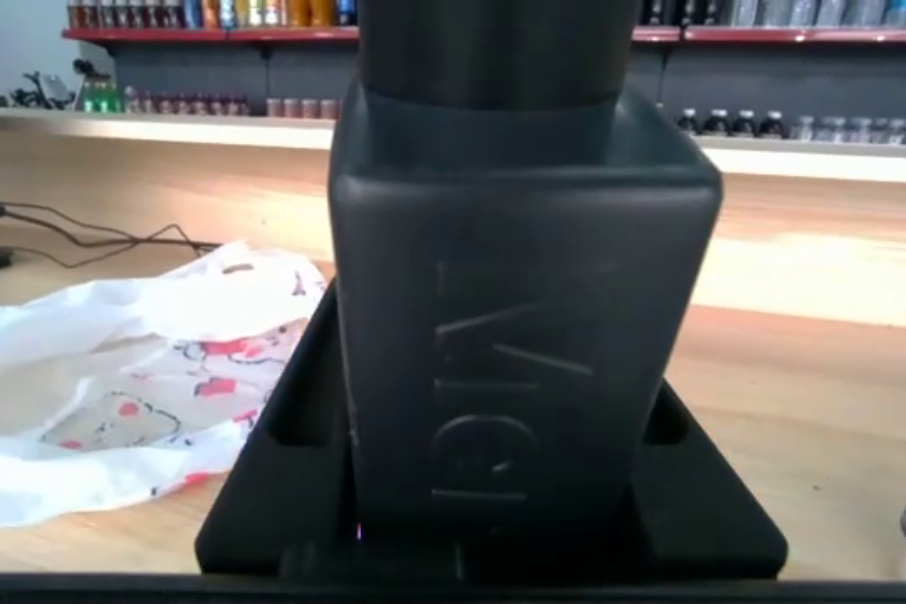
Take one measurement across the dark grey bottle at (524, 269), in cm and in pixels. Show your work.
True span ~ 3.6 cm
Opposite edges: (339, 269), (698, 269)
Span in the image = 698 - 339 = 359 px
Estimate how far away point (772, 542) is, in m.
0.067
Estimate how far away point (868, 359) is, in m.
0.463
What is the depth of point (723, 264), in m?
0.541
